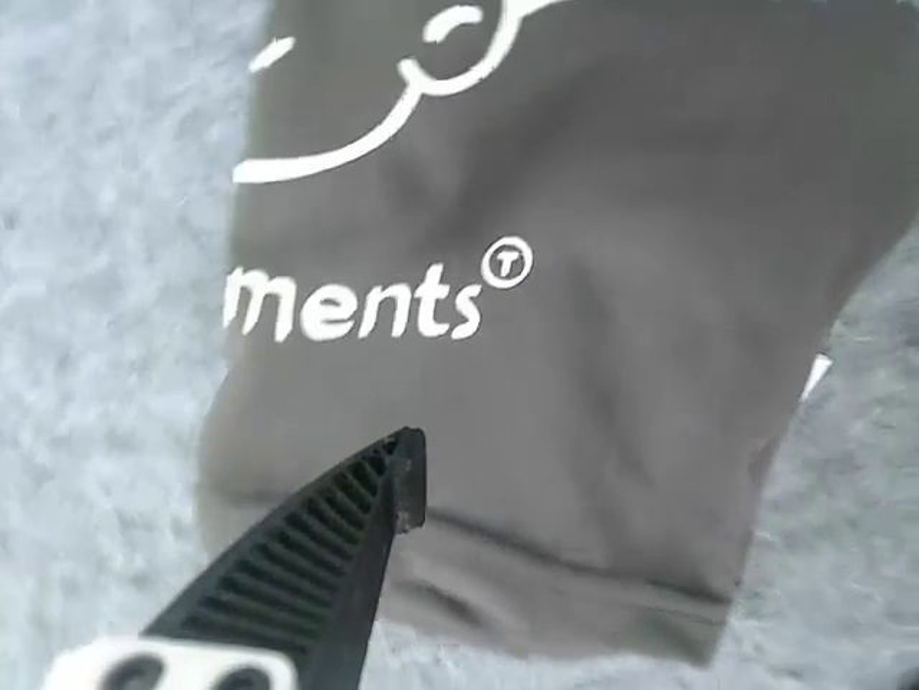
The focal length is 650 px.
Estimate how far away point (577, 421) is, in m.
0.17
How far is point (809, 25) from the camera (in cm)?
15.1
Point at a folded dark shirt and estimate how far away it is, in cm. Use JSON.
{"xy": [575, 288], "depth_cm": 16.3}
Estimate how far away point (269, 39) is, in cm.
16.6
